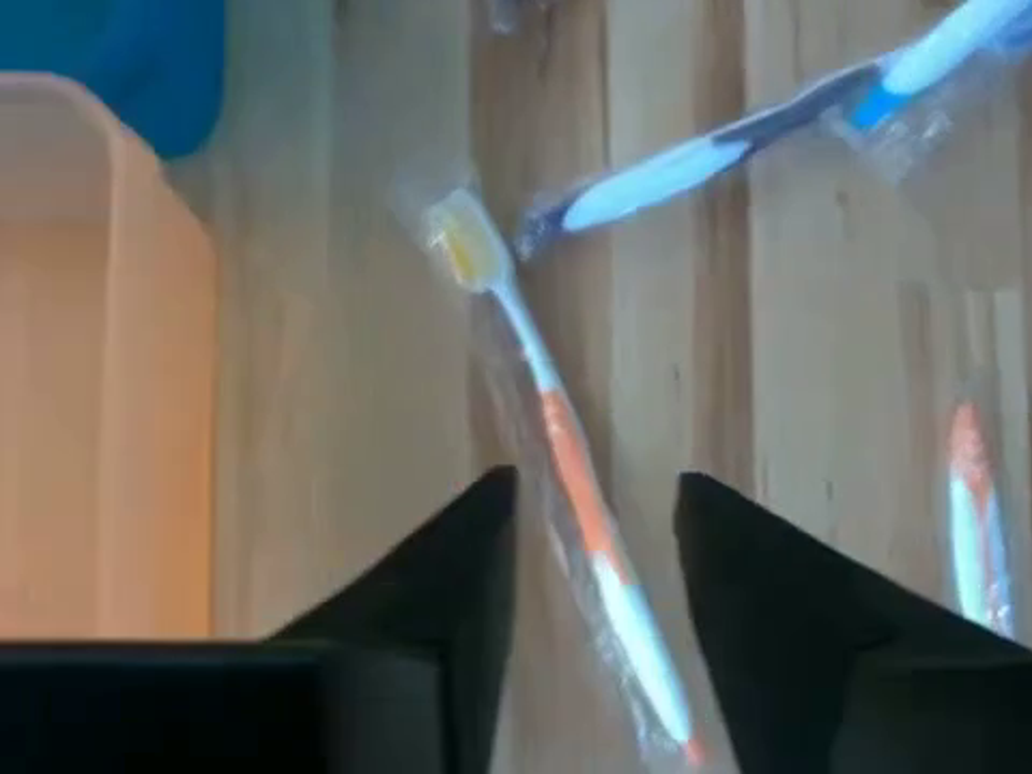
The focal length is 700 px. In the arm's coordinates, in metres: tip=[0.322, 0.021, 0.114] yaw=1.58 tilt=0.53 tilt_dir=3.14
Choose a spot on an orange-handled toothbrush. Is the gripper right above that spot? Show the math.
Orange-handled toothbrush: at (566, 465)
Going straight down, the gripper lands at: (570, 519)
Error right in the image ≈ -0.001 m
Error up in the image ≈ 0.017 m
Image right, in the arm's axes = (cos(yaw), sin(yaw)) = (cos(1.58), sin(1.58)) = (-0.009, 1.000)
Image up, in the arm's axes = (-sin(yaw), cos(yaw)) = (-1.000, -0.009)
Move = error right × image right + error up × image up = -0.001 × (-0.009, 1.000) + 0.017 × (-1.000, -0.009) = (-0.017, -0.001) m
Target = tip + move = (0.322, 0.021) + (-0.017, -0.001) = (0.305, 0.020) m
Distance to move = √((-0.017)² + (-0.001)²) = 0.017 m
Lined up (within 0.02 m)? 0.017 < 0.02, so yes
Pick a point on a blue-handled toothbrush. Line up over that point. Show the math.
Blue-handled toothbrush: at (790, 130)
Going straight down, the gripper lands at: (570, 519)
Error right in the image ≈ 0.072 m
Error up in the image ≈ 0.122 m
Image right, in the arm's axes = (cos(yaw), sin(yaw)) = (cos(1.58), sin(1.58)) = (-0.009, 1.000)
Image up, in the arm's axes = (-sin(yaw), cos(yaw)) = (-1.000, -0.009)
Move = error right × image right + error up × image up = 0.072 × (-0.009, 1.000) + 0.122 × (-1.000, -0.009) = (-0.123, 0.071) m
Target = tip + move = (0.322, 0.021) + (-0.123, 0.071) = (0.199, 0.092) m
Distance to move = √((-0.123)² + 0.071²) = 0.142 m
Lined up before moving (within 0.02 m)? 0.142 ≥ 0.02, so no
